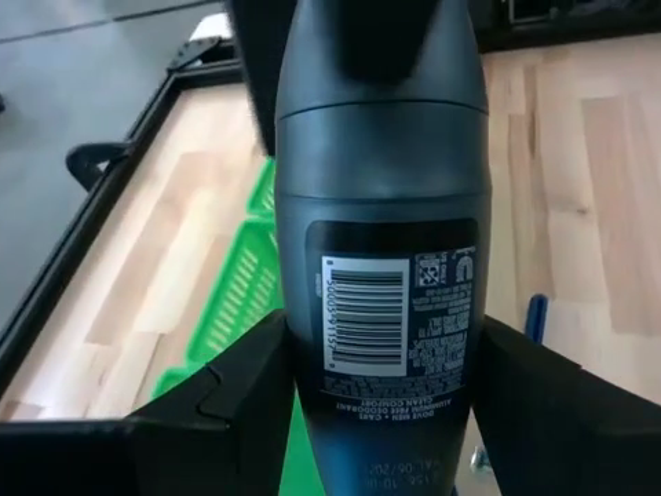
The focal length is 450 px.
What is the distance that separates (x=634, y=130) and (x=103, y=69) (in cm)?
310.9

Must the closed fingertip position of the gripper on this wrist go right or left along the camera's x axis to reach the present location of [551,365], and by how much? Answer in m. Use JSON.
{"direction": "right", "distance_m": 0.026}

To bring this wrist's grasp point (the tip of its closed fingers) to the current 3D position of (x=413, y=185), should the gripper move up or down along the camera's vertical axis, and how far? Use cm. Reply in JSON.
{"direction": "up", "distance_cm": 3.1}

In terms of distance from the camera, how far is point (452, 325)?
0.084 meters

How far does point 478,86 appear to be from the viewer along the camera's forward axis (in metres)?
0.083

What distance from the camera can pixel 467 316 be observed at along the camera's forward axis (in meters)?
0.085

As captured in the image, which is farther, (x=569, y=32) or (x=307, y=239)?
(x=569, y=32)

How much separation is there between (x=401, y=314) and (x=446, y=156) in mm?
29

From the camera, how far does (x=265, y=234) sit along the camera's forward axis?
329mm

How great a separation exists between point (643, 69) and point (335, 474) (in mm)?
440

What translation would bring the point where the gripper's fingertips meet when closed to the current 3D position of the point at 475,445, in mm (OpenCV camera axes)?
(70, 92, 140)

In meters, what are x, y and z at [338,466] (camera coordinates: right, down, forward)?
(0.002, 0.045, 0.092)

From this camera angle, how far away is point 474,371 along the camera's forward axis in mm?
91

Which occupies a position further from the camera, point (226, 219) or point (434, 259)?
point (226, 219)

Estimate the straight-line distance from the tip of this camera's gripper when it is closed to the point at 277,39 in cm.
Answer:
9.1

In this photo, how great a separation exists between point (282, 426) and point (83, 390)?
325 millimetres

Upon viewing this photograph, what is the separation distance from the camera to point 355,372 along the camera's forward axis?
0.276 ft

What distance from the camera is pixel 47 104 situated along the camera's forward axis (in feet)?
8.911

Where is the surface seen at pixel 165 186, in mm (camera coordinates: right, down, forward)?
(-170, -63, 464)

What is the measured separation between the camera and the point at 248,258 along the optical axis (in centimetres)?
32.2

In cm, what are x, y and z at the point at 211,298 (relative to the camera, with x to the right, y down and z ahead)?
(-7.7, 3.3, 28.9)

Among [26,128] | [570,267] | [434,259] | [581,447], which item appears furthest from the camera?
[26,128]

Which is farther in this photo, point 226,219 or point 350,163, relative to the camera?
point 226,219

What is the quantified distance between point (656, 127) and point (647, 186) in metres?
0.062

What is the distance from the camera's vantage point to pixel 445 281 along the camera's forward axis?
81 millimetres

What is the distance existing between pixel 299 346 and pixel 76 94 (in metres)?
3.151

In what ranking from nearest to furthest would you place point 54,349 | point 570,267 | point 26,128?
point 570,267
point 54,349
point 26,128
